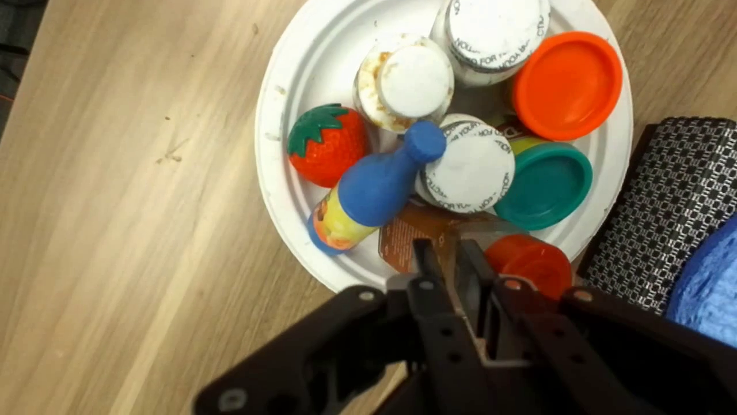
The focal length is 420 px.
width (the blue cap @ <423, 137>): 0.6 inches
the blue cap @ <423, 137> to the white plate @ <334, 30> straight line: 4.4 inches
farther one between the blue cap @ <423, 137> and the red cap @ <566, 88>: the red cap
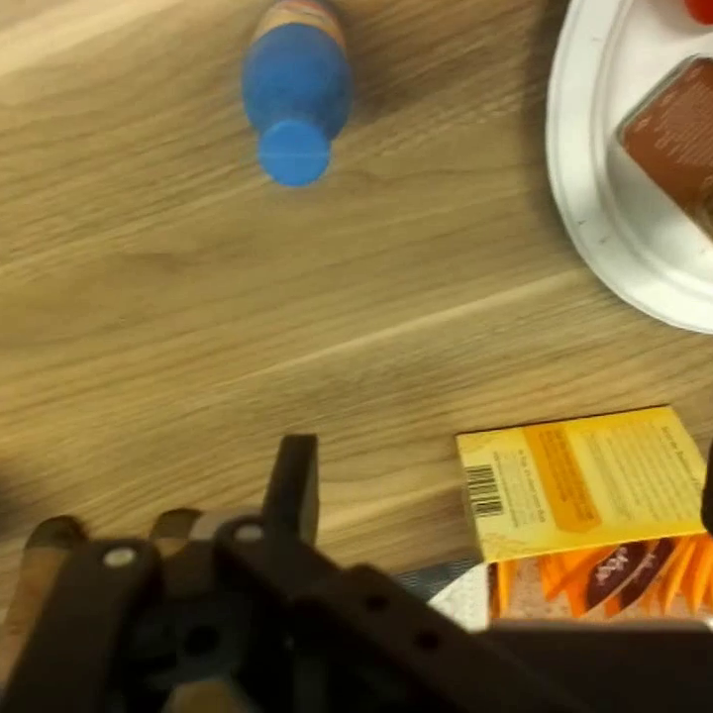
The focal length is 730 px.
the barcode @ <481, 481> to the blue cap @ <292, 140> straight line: 8.5 inches
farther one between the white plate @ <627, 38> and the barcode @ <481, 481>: the barcode
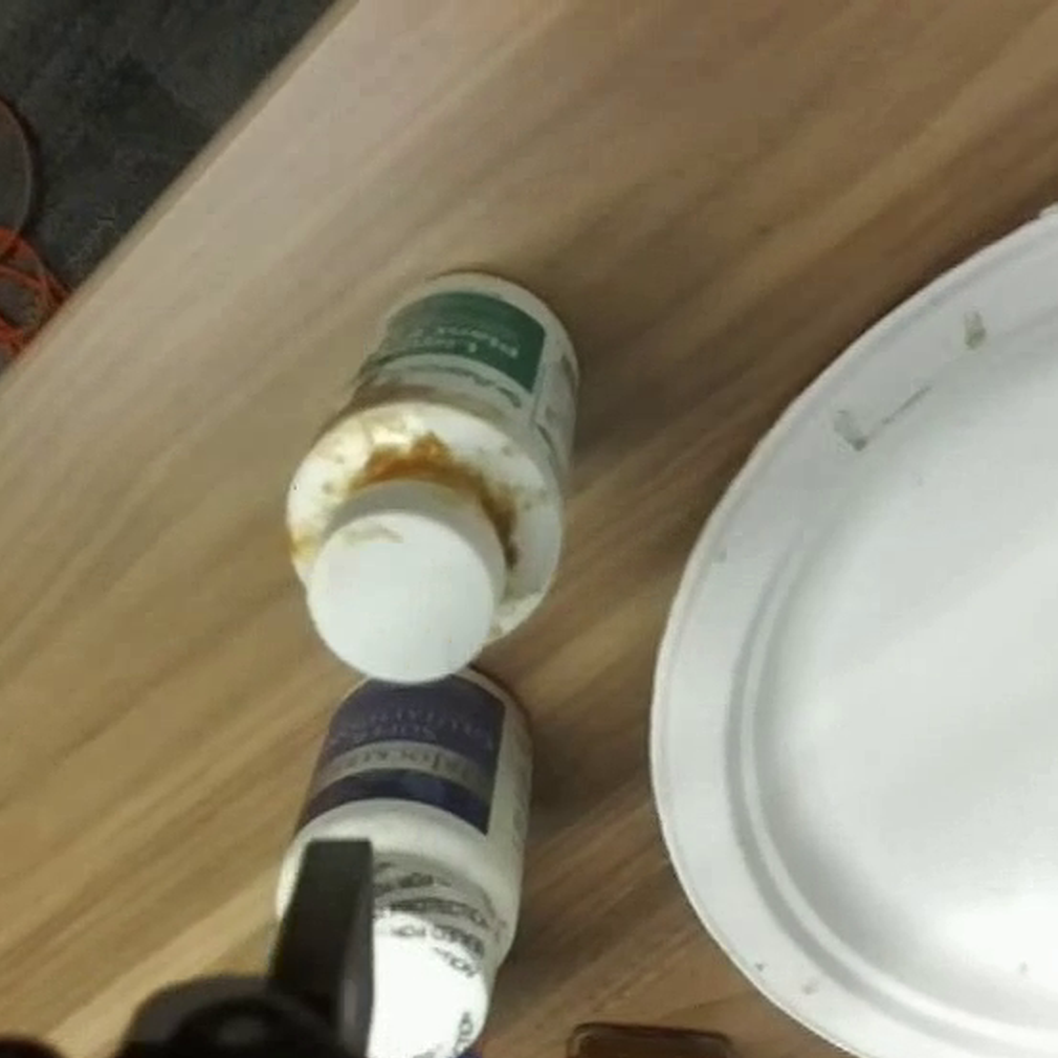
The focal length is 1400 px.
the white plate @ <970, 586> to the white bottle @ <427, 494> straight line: 5.5 inches
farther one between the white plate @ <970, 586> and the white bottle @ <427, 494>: the white plate
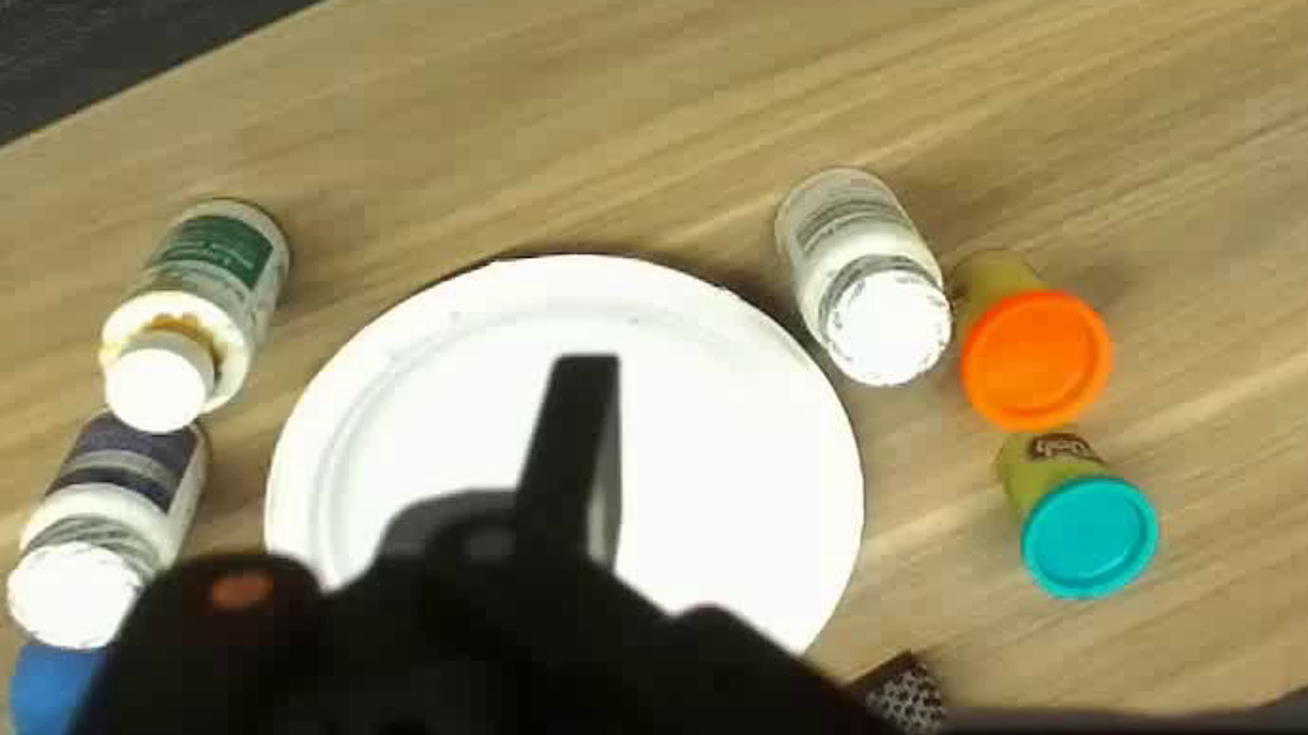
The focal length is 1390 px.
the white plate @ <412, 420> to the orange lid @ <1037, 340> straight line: 8.7 inches
